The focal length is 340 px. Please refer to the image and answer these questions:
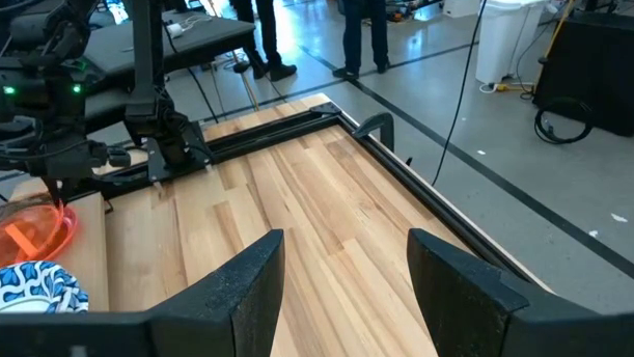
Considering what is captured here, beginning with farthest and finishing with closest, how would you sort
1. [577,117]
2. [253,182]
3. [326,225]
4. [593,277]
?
[577,117], [593,277], [253,182], [326,225]

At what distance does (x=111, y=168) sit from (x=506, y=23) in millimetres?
2602

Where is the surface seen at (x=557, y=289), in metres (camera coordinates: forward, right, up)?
(1.280, 0.933, -0.428)

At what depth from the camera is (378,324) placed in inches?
15.98

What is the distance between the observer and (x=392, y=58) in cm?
330.6

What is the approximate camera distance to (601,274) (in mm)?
1305

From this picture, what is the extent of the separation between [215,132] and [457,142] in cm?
171.4

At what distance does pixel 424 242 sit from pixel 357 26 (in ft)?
9.93

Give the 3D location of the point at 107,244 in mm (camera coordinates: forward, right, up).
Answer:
(570, -358, -113)

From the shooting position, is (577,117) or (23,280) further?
(577,117)

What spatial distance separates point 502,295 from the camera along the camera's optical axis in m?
0.06

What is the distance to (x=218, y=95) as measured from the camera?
9.799ft

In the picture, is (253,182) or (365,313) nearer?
(365,313)

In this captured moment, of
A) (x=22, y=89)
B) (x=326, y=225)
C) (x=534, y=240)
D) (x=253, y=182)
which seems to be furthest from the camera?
(x=534, y=240)

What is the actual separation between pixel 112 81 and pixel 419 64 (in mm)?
2757

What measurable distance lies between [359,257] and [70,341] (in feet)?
1.55

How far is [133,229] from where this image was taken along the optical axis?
590mm

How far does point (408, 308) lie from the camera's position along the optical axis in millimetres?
417

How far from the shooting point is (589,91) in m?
1.96

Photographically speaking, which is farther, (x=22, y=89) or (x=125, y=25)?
(x=125, y=25)

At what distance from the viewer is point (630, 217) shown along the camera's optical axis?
1499 millimetres

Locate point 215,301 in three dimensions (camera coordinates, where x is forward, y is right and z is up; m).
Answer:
(0.060, -0.018, -0.022)

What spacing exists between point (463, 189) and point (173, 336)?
1904 millimetres
